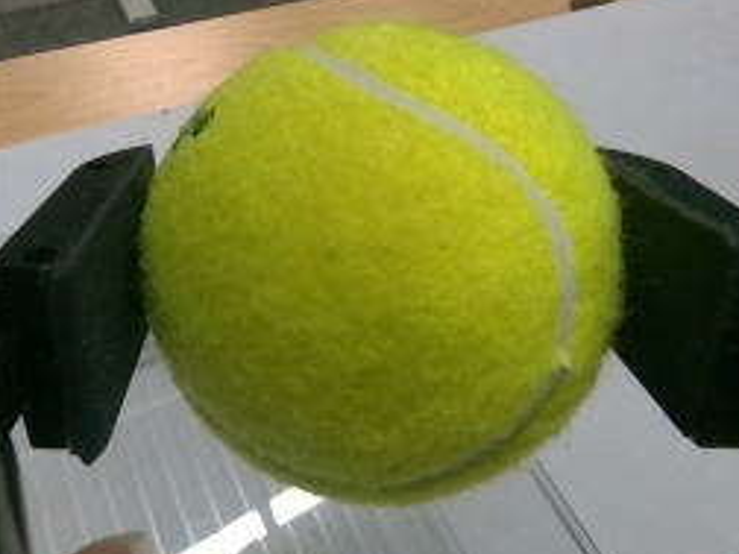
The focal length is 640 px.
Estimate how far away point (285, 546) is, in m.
0.206
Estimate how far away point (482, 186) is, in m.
0.074
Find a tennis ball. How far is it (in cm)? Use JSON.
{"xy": [382, 253], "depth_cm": 7.3}
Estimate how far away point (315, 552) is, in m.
0.207
